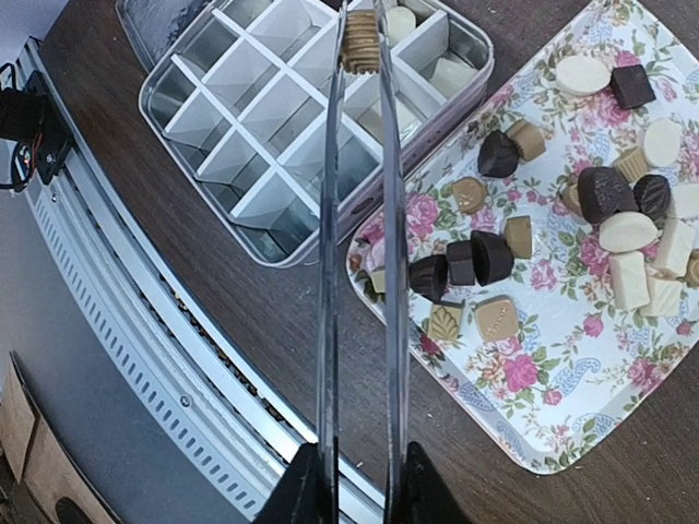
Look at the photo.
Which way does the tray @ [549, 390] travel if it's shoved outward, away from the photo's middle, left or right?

Right.

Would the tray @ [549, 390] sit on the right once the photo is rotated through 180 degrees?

No.

